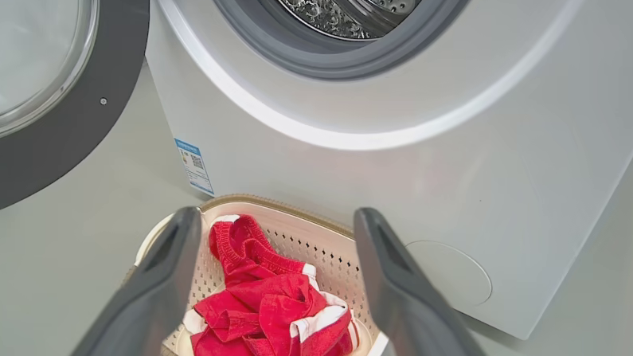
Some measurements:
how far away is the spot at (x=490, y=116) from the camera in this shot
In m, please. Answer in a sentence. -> The spot at (x=490, y=116) sits 0.340 m from the camera.
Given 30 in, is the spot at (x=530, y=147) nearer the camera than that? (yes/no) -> Yes.
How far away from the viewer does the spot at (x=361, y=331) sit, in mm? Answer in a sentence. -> The camera sees the spot at (x=361, y=331) at a depth of 466 mm.
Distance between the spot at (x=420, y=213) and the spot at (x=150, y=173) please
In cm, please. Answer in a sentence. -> Going straight from the spot at (x=420, y=213) to the spot at (x=150, y=173) covers 57.6 cm.
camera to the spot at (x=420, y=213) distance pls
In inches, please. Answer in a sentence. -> The spot at (x=420, y=213) sits 17.4 in from the camera.
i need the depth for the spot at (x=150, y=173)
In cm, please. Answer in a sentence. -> The depth of the spot at (x=150, y=173) is 78.8 cm.
